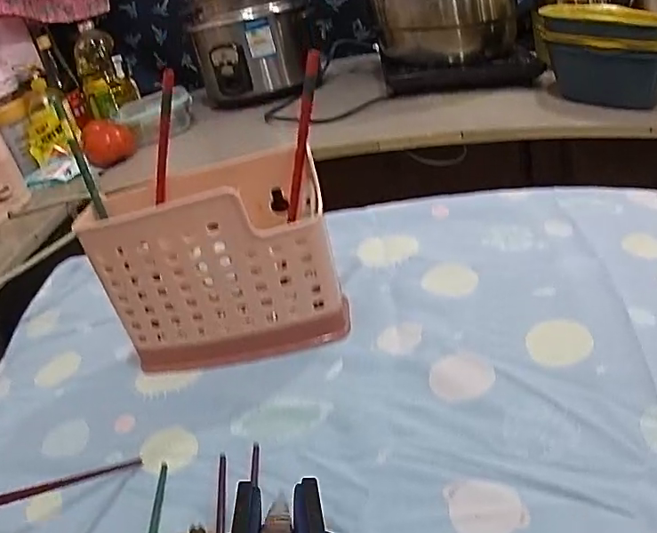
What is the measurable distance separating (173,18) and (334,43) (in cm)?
40.1

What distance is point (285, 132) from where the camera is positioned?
86.5 centimetres

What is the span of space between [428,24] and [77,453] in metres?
0.81

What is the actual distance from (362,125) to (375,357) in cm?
49.4

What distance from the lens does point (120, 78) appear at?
112.4cm

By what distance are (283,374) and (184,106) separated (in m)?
0.74

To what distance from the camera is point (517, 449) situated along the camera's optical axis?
310 millimetres

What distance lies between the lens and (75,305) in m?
0.59

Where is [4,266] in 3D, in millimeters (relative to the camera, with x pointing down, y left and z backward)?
(-13, 402, -607)

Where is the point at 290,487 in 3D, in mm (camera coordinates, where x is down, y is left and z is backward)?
(136, 23, -321)

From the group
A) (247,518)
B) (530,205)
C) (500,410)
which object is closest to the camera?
(247,518)

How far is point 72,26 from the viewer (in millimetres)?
1219

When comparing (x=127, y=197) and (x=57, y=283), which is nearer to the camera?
(x=127, y=197)

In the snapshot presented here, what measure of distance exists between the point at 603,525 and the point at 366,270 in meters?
0.32

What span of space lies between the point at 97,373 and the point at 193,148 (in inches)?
21.08

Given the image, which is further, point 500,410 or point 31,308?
point 31,308

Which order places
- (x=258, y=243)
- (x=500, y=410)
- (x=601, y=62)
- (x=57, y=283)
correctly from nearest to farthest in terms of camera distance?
(x=500, y=410) → (x=258, y=243) → (x=57, y=283) → (x=601, y=62)

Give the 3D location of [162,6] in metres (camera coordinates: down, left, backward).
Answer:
(-0.668, 0.392, -1.232)

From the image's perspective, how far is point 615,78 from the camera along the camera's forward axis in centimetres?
71.5

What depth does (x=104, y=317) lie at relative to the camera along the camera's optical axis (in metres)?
0.55

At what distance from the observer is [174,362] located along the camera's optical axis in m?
0.45

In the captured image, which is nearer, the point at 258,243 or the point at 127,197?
the point at 258,243

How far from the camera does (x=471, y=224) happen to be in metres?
0.56
